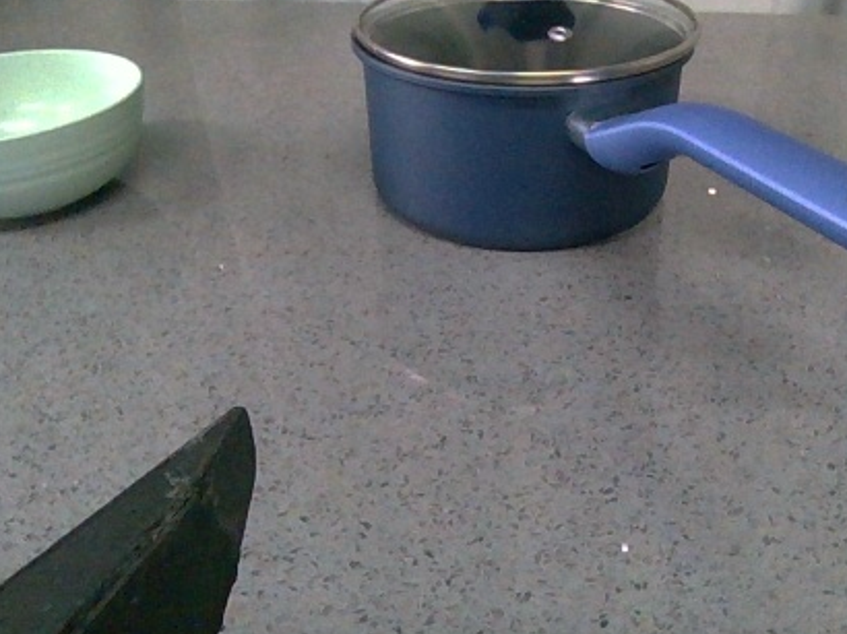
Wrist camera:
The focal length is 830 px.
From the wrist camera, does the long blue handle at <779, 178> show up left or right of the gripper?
right

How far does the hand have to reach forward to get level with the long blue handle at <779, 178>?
0.155 meters

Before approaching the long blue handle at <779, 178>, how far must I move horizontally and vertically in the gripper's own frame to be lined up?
right: 0.075 meters; down: 0.039 meters

